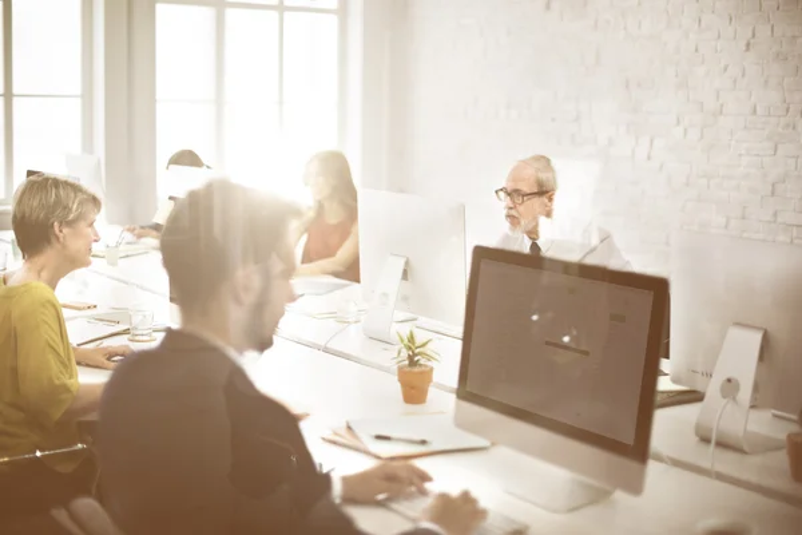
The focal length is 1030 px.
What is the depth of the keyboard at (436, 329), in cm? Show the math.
Edges: (415, 321), (462, 333)
True size ≈ 15.3 cm
Apparent size = √((462 - 415)² + (333 - 321)²) = 49 px
Depth = focal length · true size / apparent size = 1030 · 15.3 / 49 = 321.6 cm
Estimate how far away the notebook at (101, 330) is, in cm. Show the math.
Edges: (68, 338), (127, 325)
True size ≈ 18.0 cm
Apparent size = √((127 - 68)² + (338 - 325)²) = 60 px
Depth = focal length · true size / apparent size = 1030 · 18.0 / 60 = 309.0 cm
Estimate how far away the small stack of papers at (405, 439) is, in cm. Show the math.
Edges: (322, 436), (490, 445)
True size ≈ 34.3 cm
Apparent size = √((490 - 322)² + (445 - 436)²) = 168 px
Depth = focal length · true size / apparent size = 1030 · 34.3 / 168 = 210.3 cm
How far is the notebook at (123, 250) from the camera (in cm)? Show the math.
Edges: (92, 253), (156, 249)
True size ≈ 28.6 cm
Apparent size = √((156 - 92)² + (253 - 249)²) = 64 px
Depth = focal length · true size / apparent size = 1030 · 28.6 / 64 = 460.3 cm
